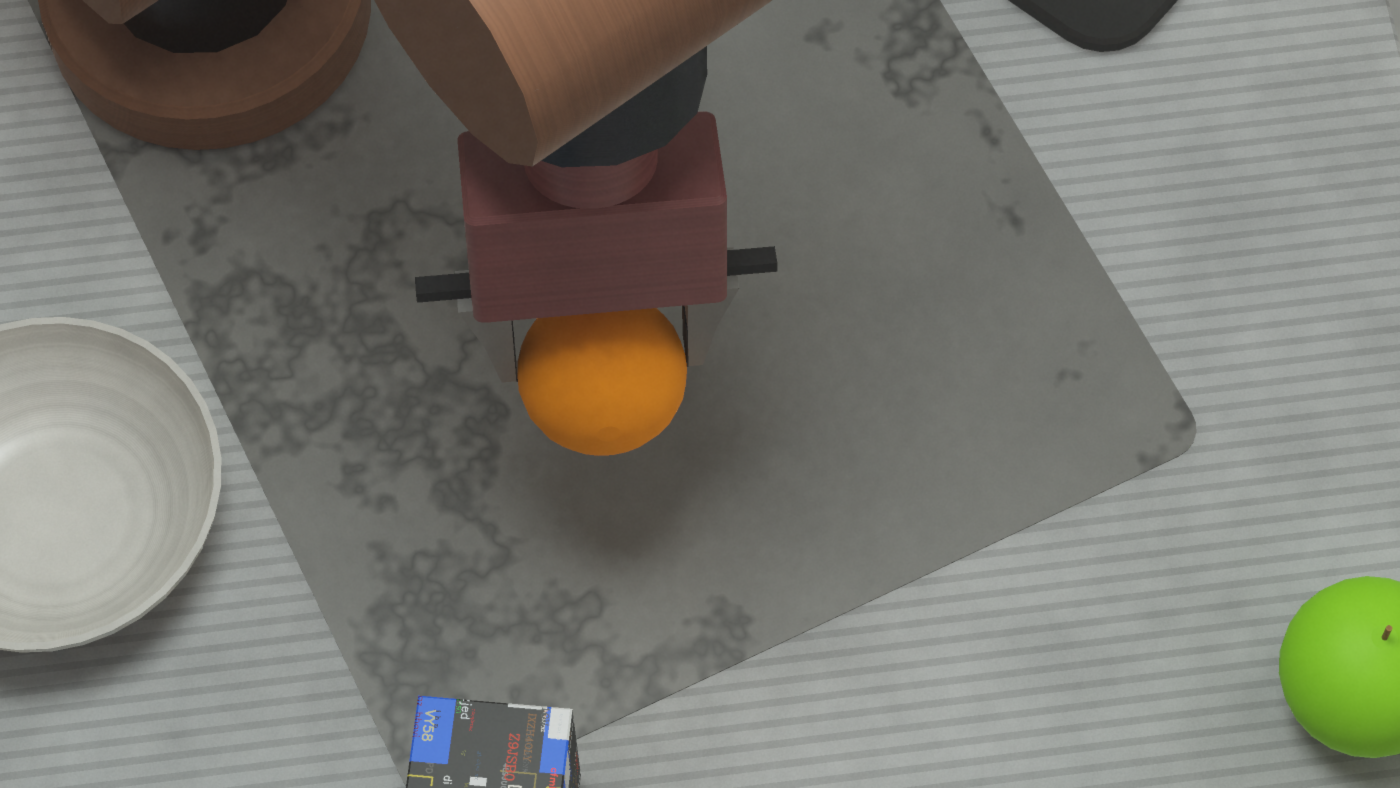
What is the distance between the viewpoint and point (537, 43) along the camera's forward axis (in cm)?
108.8

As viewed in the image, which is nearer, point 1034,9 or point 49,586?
point 49,586

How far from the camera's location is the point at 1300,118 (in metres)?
1.500

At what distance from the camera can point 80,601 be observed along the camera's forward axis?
1.406 m

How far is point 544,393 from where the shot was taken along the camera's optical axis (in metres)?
1.297

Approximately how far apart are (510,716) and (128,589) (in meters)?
0.194

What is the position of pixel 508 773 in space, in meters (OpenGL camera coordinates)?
(-0.072, -0.142, -1.294)

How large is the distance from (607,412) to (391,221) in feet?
0.745

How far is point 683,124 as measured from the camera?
118.3cm

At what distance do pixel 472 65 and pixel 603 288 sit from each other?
0.155m

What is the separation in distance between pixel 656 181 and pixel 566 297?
0.059m

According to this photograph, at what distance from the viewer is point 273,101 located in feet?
4.832

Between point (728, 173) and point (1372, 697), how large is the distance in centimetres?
36.4

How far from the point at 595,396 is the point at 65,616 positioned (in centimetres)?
26.0

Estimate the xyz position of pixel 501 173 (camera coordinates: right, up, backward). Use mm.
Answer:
(-71, 79, -1231)

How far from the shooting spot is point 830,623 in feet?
4.608

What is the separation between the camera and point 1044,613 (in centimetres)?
140.5

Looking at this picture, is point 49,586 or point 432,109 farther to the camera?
point 432,109

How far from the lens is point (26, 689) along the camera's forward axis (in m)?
1.396

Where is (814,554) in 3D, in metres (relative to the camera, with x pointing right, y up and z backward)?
(0.047, -0.066, -1.416)
